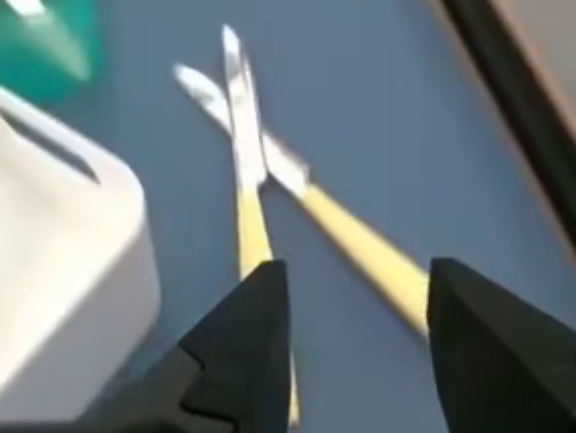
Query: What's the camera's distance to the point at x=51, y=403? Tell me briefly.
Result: The point at x=51, y=403 is at a depth of 24.4 cm.
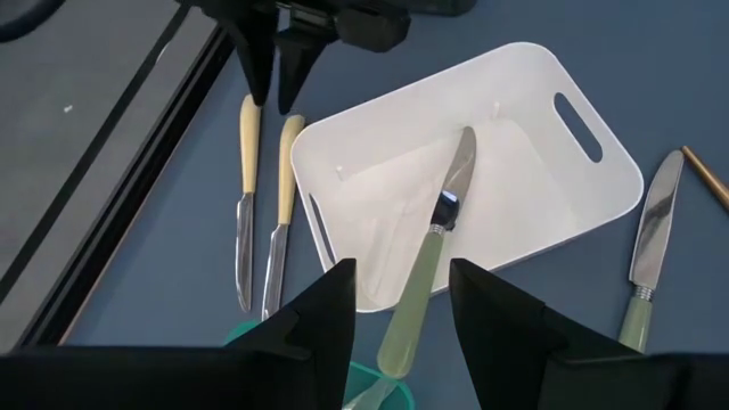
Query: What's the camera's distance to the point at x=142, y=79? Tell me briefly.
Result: The point at x=142, y=79 is at a depth of 168.4 cm.
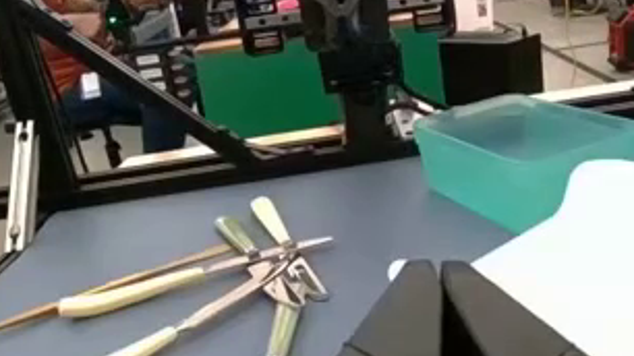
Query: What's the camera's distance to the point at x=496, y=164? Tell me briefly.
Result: The point at x=496, y=164 is at a depth of 52.6 cm.
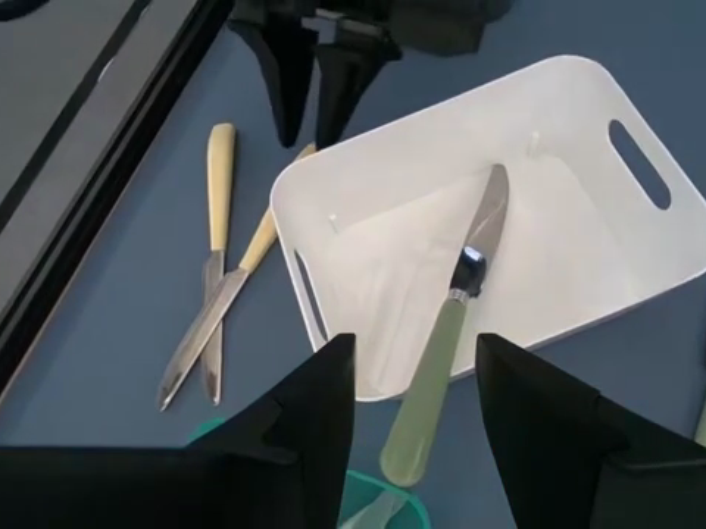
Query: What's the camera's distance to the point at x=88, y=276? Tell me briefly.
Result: The point at x=88, y=276 is at a depth of 37.0 cm.
